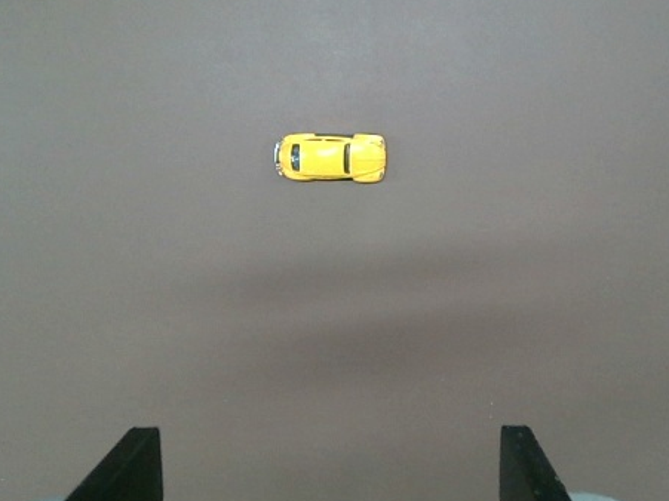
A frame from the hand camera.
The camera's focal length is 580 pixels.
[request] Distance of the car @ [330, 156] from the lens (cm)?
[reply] 55.4 cm.
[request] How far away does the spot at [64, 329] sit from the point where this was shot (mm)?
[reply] 640 mm.
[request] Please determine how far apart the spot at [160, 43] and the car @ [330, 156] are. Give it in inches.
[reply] 8.1 in.
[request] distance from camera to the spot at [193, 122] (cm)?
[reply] 58.6 cm.
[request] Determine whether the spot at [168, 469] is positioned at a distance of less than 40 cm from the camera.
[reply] No.
